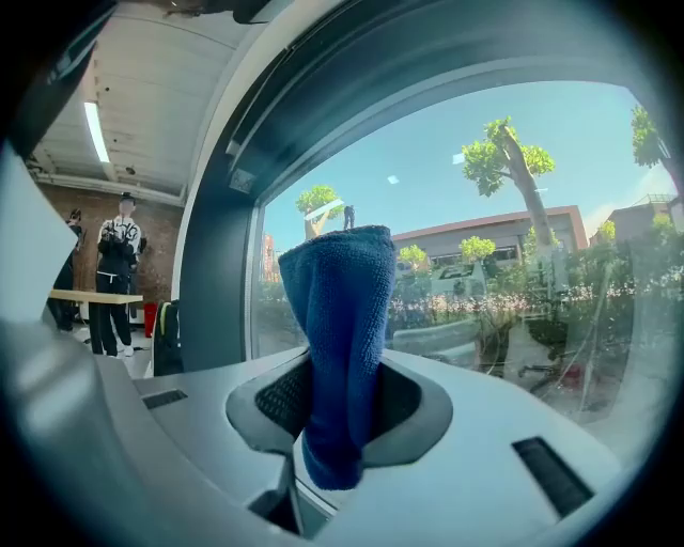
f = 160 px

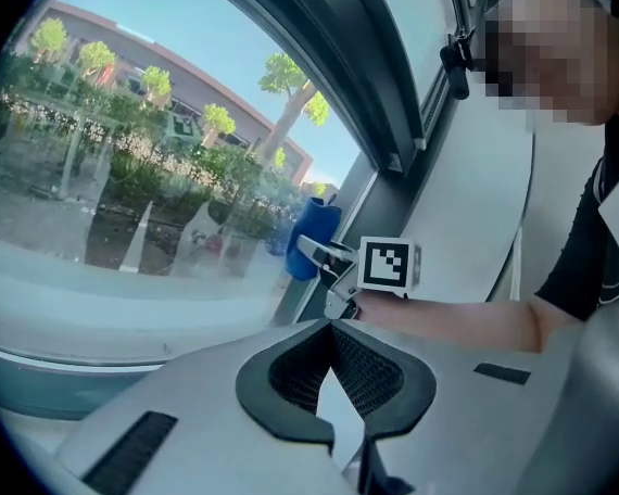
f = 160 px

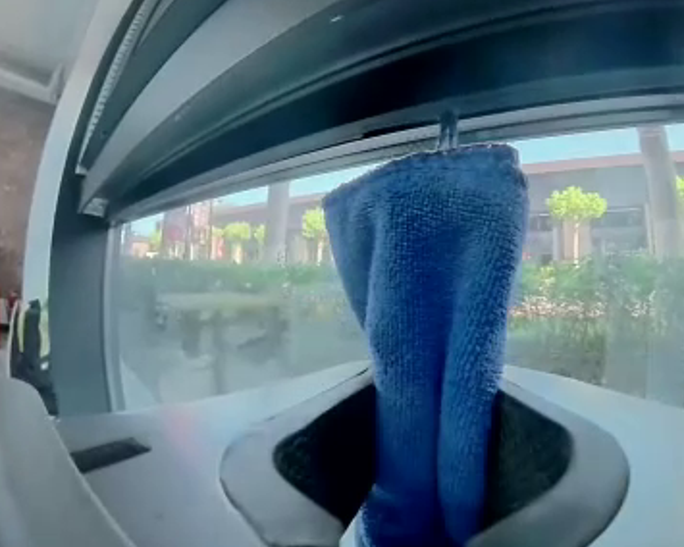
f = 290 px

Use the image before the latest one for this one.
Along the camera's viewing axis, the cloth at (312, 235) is twenty-seven centimetres out.
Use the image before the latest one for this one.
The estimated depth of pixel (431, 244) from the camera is thirty-four centimetres.
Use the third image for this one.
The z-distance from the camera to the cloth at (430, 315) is eight centimetres.
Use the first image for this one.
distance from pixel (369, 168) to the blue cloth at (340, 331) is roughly nineteen centimetres
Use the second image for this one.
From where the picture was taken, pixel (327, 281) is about twenty-five centimetres away.
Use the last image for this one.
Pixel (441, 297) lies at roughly eight centimetres from the camera.
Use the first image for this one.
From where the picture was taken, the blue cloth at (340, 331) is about eight centimetres away.
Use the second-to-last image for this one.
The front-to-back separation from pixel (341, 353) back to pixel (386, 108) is ten centimetres.
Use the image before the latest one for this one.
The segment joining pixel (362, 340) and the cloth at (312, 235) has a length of twenty-one centimetres.
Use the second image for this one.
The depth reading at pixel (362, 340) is eight centimetres.
